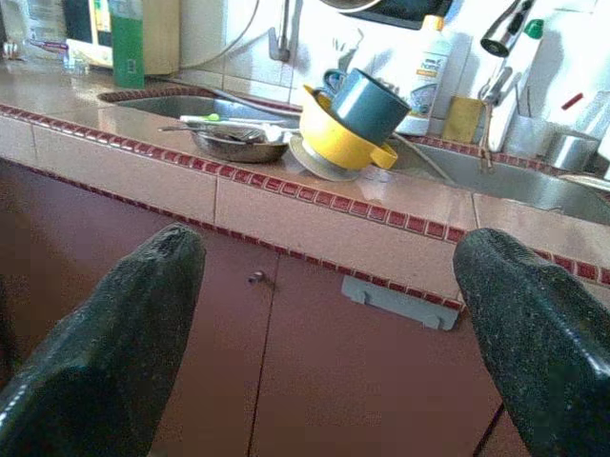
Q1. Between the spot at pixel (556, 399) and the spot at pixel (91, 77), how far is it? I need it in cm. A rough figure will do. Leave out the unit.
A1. 97

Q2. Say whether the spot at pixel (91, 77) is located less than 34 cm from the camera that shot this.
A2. No.

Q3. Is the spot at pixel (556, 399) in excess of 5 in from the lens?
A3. No.

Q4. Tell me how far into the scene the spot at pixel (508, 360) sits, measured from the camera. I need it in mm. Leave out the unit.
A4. 76

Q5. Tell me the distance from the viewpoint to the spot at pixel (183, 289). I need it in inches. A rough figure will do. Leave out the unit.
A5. 3

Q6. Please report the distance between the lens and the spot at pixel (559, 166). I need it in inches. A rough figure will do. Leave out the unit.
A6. 29

